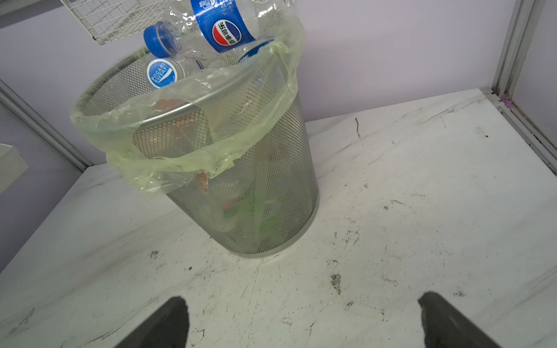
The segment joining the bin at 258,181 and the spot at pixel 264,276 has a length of 17.1 cm.
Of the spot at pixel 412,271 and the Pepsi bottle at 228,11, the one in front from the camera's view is the Pepsi bottle at 228,11.
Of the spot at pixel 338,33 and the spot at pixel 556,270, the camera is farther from the spot at pixel 338,33.
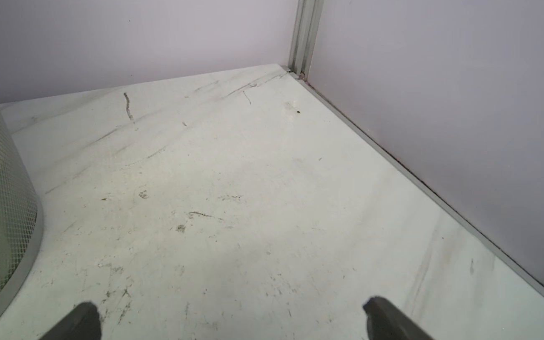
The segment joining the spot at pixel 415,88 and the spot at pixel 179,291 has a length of 36.5 cm.
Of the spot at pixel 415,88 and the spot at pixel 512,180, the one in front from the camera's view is the spot at pixel 512,180.
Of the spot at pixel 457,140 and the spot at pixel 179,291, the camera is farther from the spot at pixel 457,140.
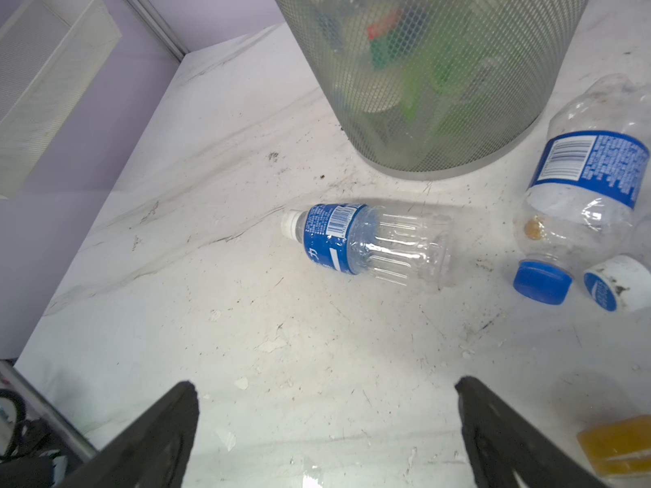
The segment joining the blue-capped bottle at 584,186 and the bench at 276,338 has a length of 28.0 cm.
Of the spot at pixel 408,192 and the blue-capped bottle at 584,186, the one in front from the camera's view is the blue-capped bottle at 584,186.
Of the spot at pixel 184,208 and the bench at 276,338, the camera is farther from the spot at pixel 184,208.
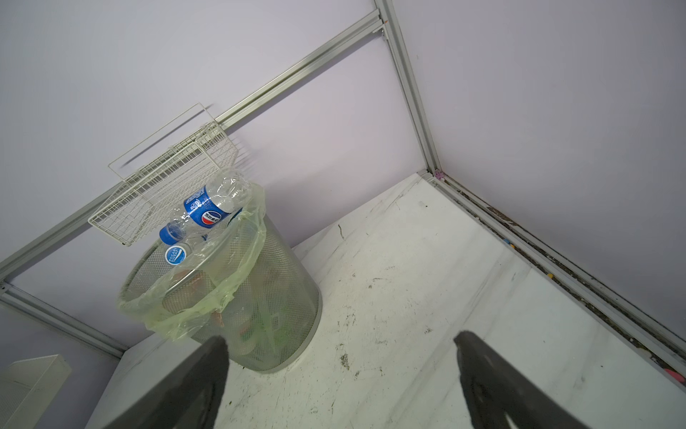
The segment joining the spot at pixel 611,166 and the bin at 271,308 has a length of 50.2 cm.
